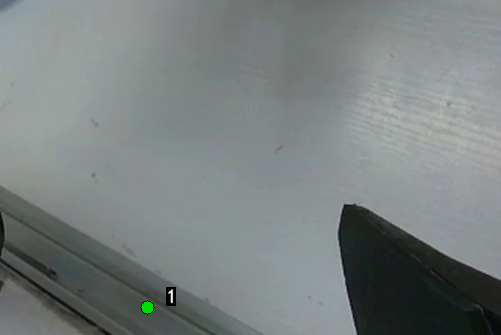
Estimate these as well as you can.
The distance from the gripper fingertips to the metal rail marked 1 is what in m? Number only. 0.287
